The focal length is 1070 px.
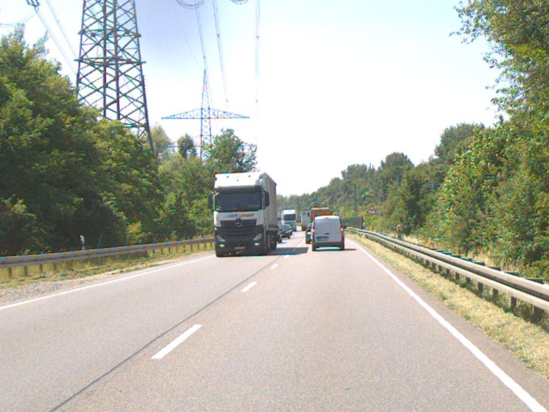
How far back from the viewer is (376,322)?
53.6 ft

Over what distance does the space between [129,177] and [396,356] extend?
206 ft

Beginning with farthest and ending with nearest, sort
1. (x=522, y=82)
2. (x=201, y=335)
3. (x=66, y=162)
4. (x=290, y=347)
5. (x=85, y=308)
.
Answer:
(x=66, y=162) > (x=522, y=82) > (x=85, y=308) > (x=201, y=335) > (x=290, y=347)

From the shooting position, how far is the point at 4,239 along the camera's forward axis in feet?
154

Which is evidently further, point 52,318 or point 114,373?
point 52,318

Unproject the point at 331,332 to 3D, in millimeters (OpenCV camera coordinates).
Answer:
(791, 1676, 14917)

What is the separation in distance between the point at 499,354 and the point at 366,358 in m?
1.63

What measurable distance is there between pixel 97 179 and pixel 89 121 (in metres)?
5.89

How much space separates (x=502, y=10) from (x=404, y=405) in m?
18.3

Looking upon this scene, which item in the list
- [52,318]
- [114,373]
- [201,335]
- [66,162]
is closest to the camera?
[114,373]

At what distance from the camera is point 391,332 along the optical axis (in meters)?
14.8

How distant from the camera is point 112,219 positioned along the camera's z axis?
59826 mm

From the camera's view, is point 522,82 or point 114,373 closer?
point 114,373

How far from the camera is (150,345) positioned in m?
13.3

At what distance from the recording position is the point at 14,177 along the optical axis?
4880 cm

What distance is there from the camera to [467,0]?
23.4m

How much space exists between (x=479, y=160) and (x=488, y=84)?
16208mm

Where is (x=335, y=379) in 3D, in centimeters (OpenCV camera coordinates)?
(59, 161, 1036)

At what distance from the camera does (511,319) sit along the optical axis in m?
15.8

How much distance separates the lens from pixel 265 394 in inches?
378

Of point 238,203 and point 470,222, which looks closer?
point 470,222

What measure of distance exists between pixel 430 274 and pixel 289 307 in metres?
9.24

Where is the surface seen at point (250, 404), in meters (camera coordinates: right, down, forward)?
(-0.20, 1.60, 9.11)
